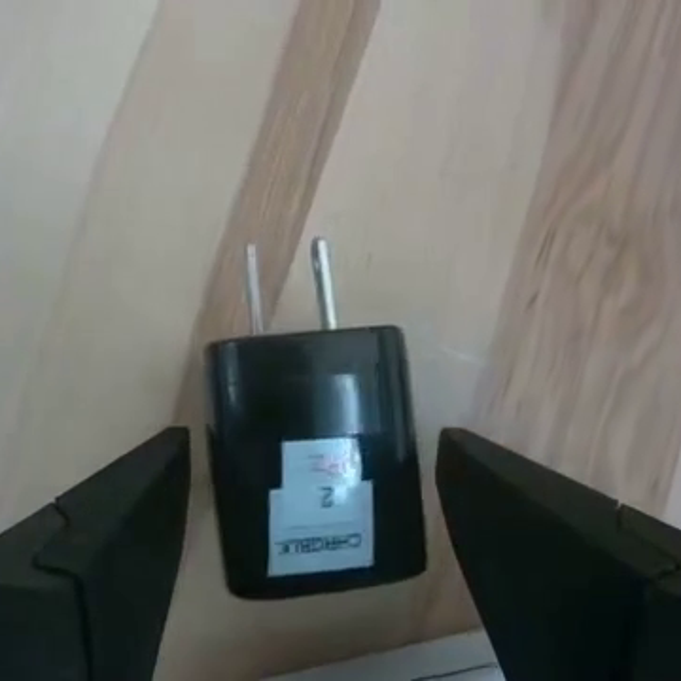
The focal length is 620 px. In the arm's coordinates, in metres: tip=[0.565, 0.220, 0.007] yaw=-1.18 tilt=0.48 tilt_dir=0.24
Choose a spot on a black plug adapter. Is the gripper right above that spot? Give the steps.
Black plug adapter: pixel (316, 460)
Spot straight below the gripper: (317, 448)
Offset right in the picture ≈ -0.004 m
Offset up in the picture ≈ 0.000 m
Picture right, in the arm's axes = (cos(yaw), sin(yaw)) = (cos(-1.18), sin(-1.18)) = (0.381, -0.925)
Picture up, in the arm's axes = (-sin(yaw), cos(yaw)) = (0.925, 0.381)
Move = offset right × picture right + offset up × picture up = -0.004 × (0.381, -0.925) + 0.000 × (0.925, 0.381) = (-0.002, 0.004) m
New position = tip + move = (0.565, 0.220) + (-0.002, 0.004) = (0.563, 0.224) m
Length of the move = √((-0.002)² + 0.004²) = 0.004 m
Lined up (within 0.02 m)? 0.004 < 0.02, so yes
